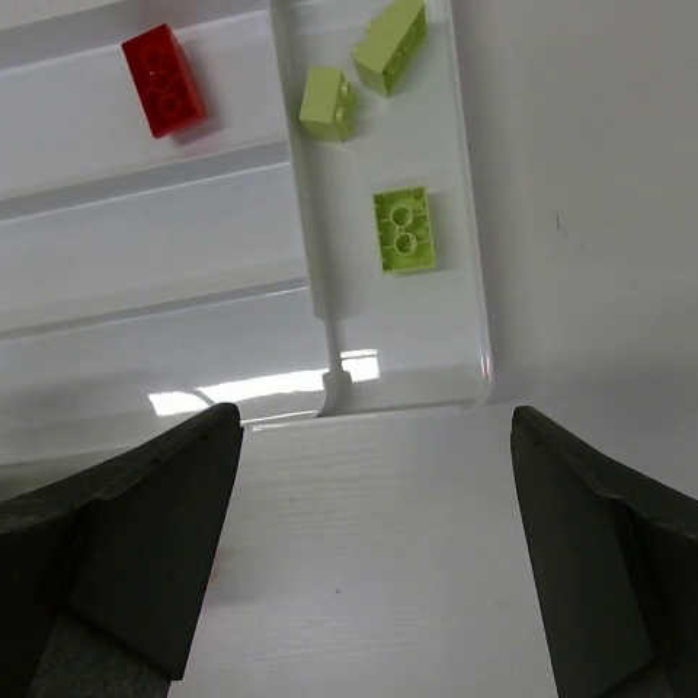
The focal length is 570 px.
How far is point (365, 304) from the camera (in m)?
0.348
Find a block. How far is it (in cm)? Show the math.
Location: (160, 71)
Endpoints: (146, 32), (181, 129)
Apparent size = sqrt((181 - 146)^2 + (129 - 32)^2) = 103 px
True size: about 6.5 cm
Depth = focal length * true size / apparent size = 570 * 6.5 / 103 = 36.0 cm
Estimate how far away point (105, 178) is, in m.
0.359
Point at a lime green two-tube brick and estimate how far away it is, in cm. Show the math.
Location: (329, 102)
Endpoints: (323, 138), (333, 69)
Apparent size = sqrt((333 - 323)^2 + (138 - 69)^2) = 70 px
True size: about 3.8 cm
Depth = focal length * true size / apparent size = 570 * 3.8 / 70 = 30.9 cm
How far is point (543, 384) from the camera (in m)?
0.336
